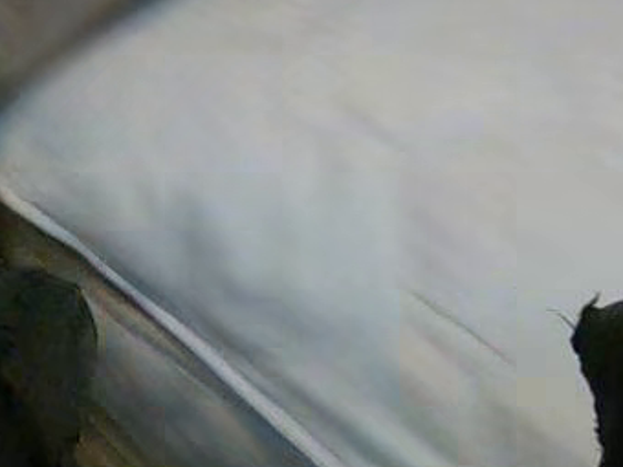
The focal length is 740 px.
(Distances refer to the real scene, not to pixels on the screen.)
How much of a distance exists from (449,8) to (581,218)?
0.621 feet

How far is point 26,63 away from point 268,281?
211 millimetres

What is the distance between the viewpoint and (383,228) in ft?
1.129

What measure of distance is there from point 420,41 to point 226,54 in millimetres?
114

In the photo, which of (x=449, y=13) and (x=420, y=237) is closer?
(x=420, y=237)

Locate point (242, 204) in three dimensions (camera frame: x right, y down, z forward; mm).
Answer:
(-34, -14, 366)

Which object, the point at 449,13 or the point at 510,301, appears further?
the point at 449,13

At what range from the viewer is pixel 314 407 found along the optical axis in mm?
328

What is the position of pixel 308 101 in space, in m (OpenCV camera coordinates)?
(-0.002, -0.070, 0.403)

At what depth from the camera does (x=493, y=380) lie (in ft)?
0.972

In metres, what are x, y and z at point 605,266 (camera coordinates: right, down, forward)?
(0.120, 0.014, 0.310)

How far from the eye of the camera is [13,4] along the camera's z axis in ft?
1.392

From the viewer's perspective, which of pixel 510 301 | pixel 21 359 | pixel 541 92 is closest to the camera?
pixel 21 359

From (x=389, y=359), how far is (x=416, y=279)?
0.037 m

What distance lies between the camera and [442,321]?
1.032 ft

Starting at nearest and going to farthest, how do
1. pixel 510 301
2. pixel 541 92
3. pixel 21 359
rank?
pixel 21 359 → pixel 510 301 → pixel 541 92

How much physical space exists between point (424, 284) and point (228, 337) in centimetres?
9.9

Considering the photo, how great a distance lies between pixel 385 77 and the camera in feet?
1.348

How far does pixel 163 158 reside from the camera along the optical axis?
39.0 centimetres

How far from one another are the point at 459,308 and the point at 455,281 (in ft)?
0.043

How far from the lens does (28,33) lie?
43.3 centimetres

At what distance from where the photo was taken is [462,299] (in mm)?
316

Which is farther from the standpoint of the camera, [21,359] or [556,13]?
[556,13]
